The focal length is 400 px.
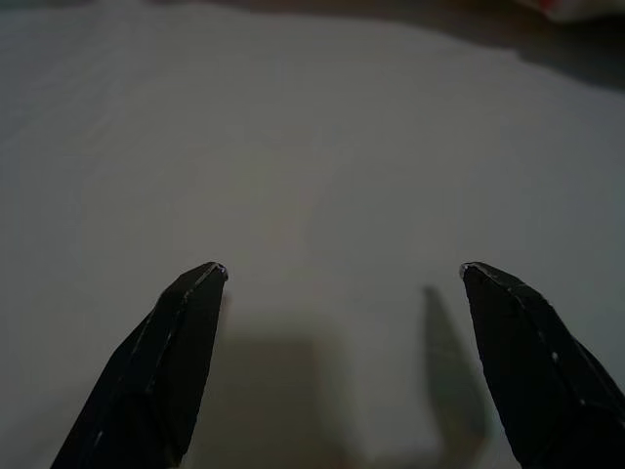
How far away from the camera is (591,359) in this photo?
7.0 cm

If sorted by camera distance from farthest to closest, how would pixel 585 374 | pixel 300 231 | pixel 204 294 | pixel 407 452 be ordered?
pixel 300 231
pixel 407 452
pixel 204 294
pixel 585 374

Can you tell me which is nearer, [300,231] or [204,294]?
[204,294]

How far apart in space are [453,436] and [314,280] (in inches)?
2.57

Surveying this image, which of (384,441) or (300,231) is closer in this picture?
(384,441)

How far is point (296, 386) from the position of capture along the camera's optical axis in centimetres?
12.9

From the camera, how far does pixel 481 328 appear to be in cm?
9.6

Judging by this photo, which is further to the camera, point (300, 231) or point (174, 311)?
point (300, 231)

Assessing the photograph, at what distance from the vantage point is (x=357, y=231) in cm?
15.3

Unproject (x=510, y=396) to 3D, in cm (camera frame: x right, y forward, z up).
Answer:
(4.0, 8.2, -3.3)

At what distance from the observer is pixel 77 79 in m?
0.243

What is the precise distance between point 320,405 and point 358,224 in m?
0.066

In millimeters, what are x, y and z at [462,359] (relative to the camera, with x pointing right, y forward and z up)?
(45, 125, -39)

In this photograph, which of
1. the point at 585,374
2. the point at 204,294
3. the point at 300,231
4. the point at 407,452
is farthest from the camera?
the point at 300,231

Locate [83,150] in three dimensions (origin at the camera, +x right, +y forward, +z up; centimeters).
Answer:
(-12.3, 21.0, 4.4)

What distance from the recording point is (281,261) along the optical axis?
0.152 meters

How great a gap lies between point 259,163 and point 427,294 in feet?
0.304

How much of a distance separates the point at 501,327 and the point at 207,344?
0.216 ft

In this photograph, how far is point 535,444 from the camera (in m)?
0.072

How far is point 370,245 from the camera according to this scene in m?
0.149

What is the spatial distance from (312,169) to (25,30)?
271mm

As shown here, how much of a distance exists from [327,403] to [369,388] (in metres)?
0.014

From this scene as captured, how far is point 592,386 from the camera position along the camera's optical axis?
0.065m
